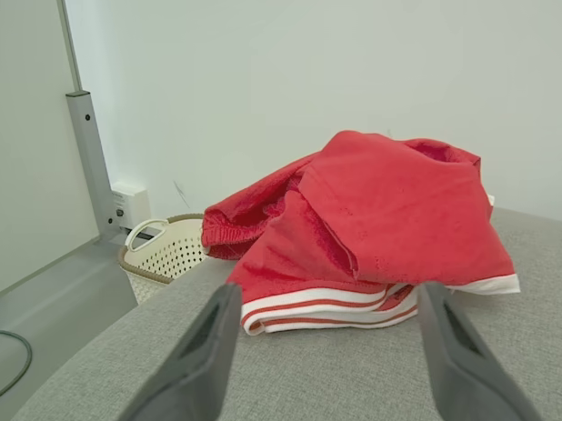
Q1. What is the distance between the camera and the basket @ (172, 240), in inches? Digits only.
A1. 33.8

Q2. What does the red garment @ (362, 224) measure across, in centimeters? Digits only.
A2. 16.5

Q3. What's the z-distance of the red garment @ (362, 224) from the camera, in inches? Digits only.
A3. 10.0

